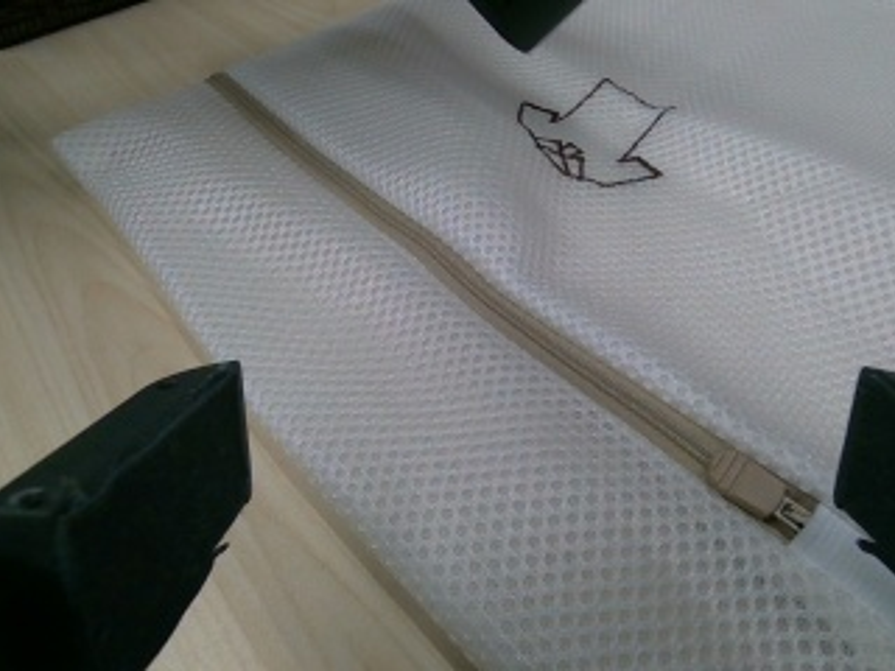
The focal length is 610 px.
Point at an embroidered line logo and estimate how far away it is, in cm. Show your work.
Pixel: (585, 138)
Endpoints: (517, 118), (644, 139)
Span in the image = sqrt((644 - 517)^2 + (139 - 118)^2) = 129 px
Physical span: about 5.1 cm
Depth = focal length * physical span / span in the image = 610 * 5.1 / 129 = 24.1 cm
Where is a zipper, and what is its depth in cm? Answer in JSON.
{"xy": [739, 476], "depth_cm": 14.7}
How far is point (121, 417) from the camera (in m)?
0.07
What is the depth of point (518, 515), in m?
0.15
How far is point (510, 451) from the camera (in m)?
0.16
